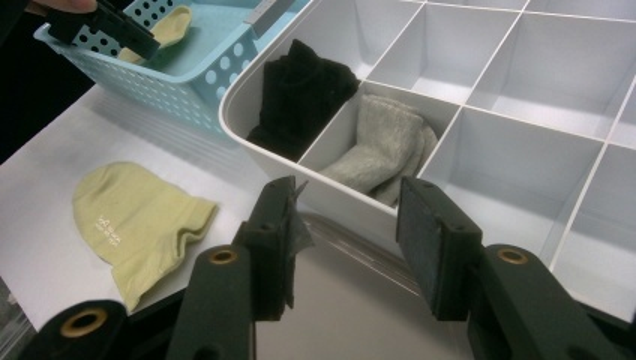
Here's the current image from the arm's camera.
What's the depth to the light grey sock at <383, 147>, in centimeters?
=> I'd estimate 17.7 centimeters.
What's the depth to the black sock at <300, 93>, in centimeters?
=> I'd estimate 17.8 centimeters.
What's the depth to pixel <314, 77>, in centimeters?
=> I'd estimate 17.7 centimeters.
What's the depth to pixel <279, 218>, in centimeters?
=> I'd estimate 7.8 centimeters.
What's the depth to pixel <446, 284>, in centimeters?
=> I'd estimate 7.3 centimeters.
What's the depth to pixel <618, 129>, in centimeters?
=> I'd estimate 19.2 centimeters.
how much deeper in the frame is pixel <152, 44> than pixel <278, 188>
In centimeters, please.
=> Close to 25.3 centimeters.
